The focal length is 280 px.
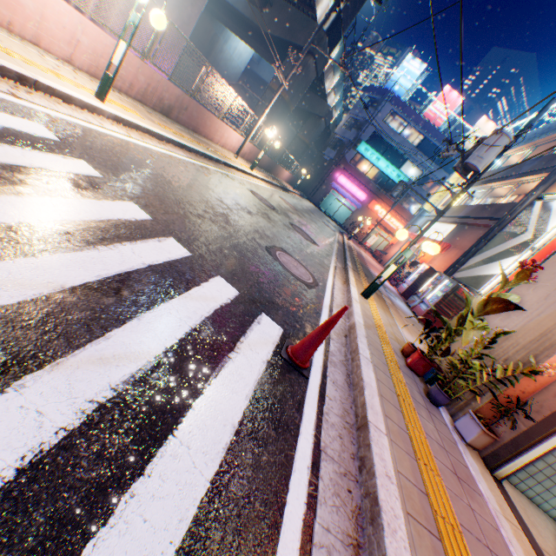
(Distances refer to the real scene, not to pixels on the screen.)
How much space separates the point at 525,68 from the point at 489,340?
10019 cm

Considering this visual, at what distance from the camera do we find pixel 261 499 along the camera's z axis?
164cm

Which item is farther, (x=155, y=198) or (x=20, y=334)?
(x=155, y=198)

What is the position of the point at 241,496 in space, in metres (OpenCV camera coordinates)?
(-0.20, 1.24, 1.58)

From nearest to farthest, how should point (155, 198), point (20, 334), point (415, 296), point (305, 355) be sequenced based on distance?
point (20, 334) < point (305, 355) < point (155, 198) < point (415, 296)

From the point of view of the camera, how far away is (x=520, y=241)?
1047 cm

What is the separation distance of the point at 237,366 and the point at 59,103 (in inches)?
208

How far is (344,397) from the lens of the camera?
3146 millimetres

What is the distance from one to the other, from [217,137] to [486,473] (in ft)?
46.8

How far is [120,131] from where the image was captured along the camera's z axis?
219 inches

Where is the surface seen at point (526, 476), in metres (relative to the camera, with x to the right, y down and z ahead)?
(3.39, 2.70, 3.79)

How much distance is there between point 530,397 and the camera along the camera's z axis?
153 inches

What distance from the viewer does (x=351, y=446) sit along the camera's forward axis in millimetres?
2543

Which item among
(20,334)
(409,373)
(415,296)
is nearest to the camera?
(20,334)

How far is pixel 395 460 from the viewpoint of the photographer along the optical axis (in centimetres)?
246

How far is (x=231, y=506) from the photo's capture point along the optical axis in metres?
1.50

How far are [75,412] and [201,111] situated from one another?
1200cm

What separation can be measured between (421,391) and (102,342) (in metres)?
4.60

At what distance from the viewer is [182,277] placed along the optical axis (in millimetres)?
2930

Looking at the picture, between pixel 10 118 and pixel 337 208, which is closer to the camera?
pixel 10 118

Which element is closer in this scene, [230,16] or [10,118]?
[10,118]

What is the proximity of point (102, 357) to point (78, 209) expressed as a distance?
174 centimetres

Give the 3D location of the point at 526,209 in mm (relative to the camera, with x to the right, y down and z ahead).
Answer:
(10420, -2865, 11680)
